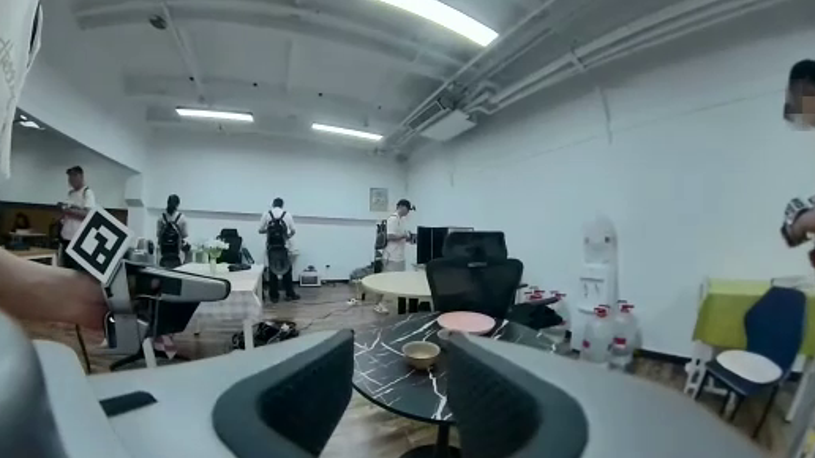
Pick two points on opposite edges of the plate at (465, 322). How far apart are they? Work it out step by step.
Physical size ~ 24.8 cm
Edges: (437, 319), (494, 325)
Apparent size = sqrt((494 - 437)**2 + (325 - 319)**2) = 57 px
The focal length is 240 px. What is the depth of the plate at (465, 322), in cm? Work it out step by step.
Depth = focal length * physical size / apparent size = 240 * 24.8 / 57 = 104.4 cm
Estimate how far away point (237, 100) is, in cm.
325.6
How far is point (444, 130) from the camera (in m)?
3.68
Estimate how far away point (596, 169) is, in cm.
195.6
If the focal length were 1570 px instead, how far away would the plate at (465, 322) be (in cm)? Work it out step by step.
Depth = focal length * physical size / apparent size = 1570 * 24.8 / 57 = 683.1 cm
